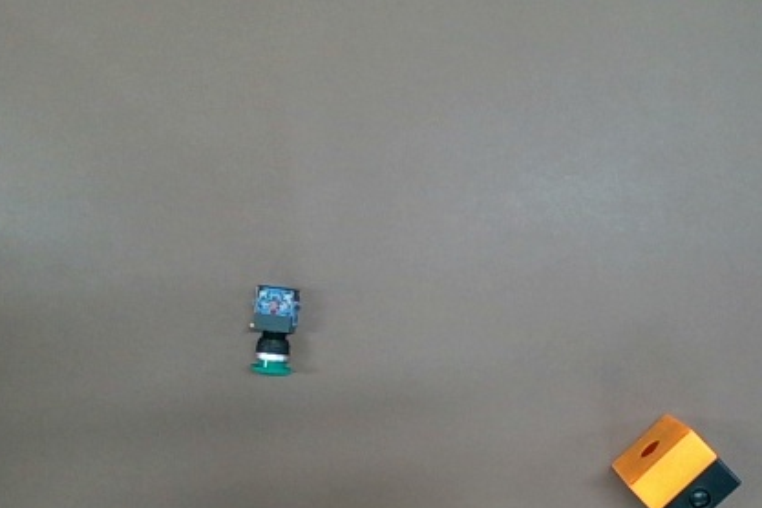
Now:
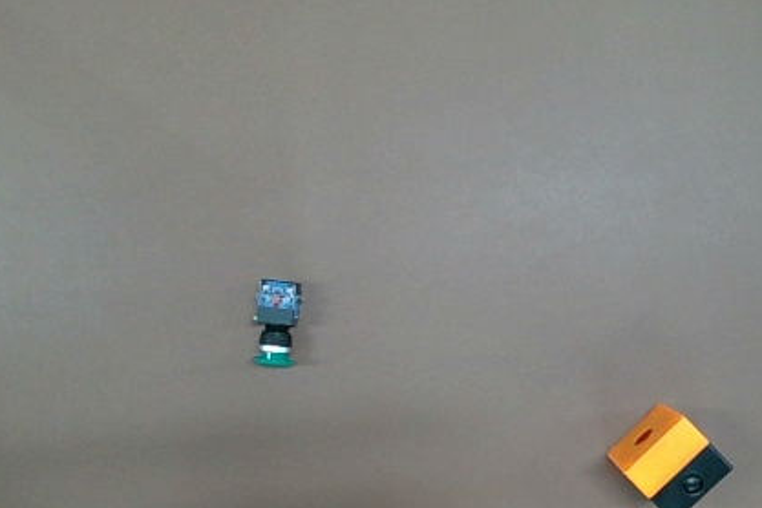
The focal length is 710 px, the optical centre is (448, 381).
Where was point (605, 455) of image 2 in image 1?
[610, 467]
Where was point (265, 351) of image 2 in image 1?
[262, 359]
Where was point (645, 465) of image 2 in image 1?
[652, 478]
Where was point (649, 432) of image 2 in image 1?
[656, 444]
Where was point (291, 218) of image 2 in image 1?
[289, 222]
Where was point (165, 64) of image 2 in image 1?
[158, 62]
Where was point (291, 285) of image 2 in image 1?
[289, 292]
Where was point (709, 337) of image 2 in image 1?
[718, 346]
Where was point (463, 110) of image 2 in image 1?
[466, 111]
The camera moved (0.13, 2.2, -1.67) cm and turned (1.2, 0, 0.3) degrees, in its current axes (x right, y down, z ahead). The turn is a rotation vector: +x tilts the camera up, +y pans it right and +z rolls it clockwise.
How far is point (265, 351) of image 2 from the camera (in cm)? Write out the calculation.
Match in image 1: (262, 359)
Lens distortion: small
Without the rotation = (262, 359) rotated by (-1.2, 0, -0.3) degrees = (262, 375)
Parallax in y = 375 − 351 = 24 px
Pixels from centre = 375 − 381 = -6 px
Depth = (focal length × move down − pixels from centre × move ahead) ÷ parallax = (710 × 2.2 − (-6) × (-1.67)) ÷ 24 = (1562 − 10.02) ÷ 24 = 1551.98 ÷ 24 = 64.7 cm
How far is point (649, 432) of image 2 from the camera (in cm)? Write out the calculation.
Match in image 1: (656, 444)
Lens distortion: small
Without the rotation = (656, 444) rotated by (-1.2, 0, -0.3) degrees = (657, 458)
Parallax in y = 458 − 432 = 26 px
Pixels from centre = 458 − 381 = 77 px
Depth = (focal length × move down − pixels from centre × move ahead) ÷ parallax = (710 × 2.2 − 77 × (-1.67)) ÷ 26 = (1562 − (-128.59)) ÷ 26 = 1690.59 ÷ 26 = 65.0 cm
